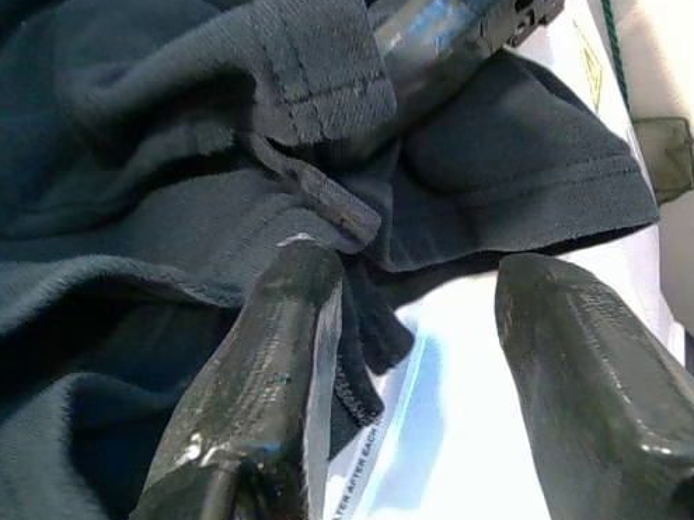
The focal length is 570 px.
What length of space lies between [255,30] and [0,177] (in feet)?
0.252

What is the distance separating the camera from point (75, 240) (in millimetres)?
155

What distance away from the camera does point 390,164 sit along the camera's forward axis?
0.150 metres

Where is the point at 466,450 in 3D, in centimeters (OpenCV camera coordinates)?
(3.9, 6.3, 18.8)

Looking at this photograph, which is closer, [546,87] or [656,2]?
[546,87]

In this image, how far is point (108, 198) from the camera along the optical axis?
0.155m

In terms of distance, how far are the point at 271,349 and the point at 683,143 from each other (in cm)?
44.1

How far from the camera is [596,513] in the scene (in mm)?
63

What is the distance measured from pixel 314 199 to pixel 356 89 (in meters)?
0.028

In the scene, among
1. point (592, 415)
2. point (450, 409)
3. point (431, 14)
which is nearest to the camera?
point (592, 415)

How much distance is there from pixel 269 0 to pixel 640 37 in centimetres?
35.9

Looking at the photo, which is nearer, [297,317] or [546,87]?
[297,317]

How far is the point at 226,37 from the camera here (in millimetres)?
119

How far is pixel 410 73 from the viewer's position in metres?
0.135

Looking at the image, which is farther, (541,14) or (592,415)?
(541,14)

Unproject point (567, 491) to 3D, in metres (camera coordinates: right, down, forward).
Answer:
(0.027, 0.028, 0.070)

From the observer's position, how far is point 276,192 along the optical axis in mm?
137

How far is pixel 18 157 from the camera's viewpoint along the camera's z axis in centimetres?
14.6

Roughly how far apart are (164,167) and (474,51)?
85 millimetres

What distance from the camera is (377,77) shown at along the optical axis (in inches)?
4.73

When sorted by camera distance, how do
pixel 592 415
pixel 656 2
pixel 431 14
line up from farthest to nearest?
1. pixel 656 2
2. pixel 431 14
3. pixel 592 415

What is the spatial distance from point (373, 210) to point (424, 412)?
8.1 cm

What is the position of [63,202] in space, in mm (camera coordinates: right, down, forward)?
(-75, -15, 156)
